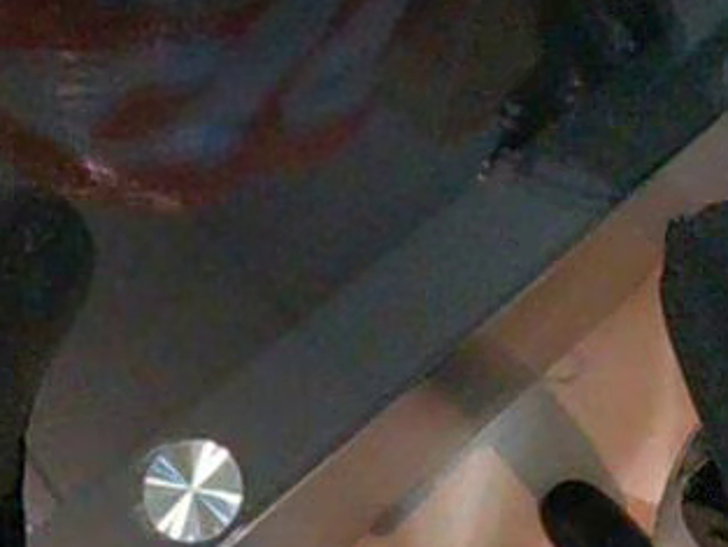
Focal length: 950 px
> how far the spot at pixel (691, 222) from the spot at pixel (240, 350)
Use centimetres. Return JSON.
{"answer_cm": 20.6}
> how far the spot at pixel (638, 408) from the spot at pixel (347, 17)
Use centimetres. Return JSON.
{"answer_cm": 60.5}
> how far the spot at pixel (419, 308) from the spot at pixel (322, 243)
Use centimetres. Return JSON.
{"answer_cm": 3.8}
